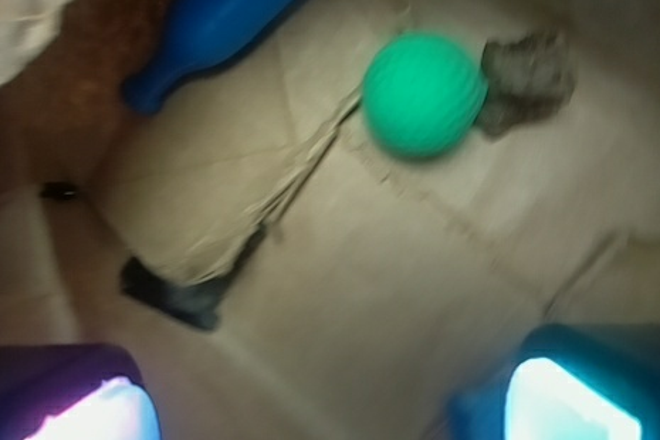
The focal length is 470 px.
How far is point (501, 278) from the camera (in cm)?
17.3
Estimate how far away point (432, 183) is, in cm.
17.8
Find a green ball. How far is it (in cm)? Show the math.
Location: (423, 95)
Opposite edges: (376, 139), (465, 50)
Apparent size = √((465 − 376)² + (139 − 50)²) = 126 px
Real size ≈ 3.9 cm
Depth = focal length × real size ÷ apparent size = 470 × 3.9 ÷ 126 = 14.5 cm
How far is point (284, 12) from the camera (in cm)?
18.9
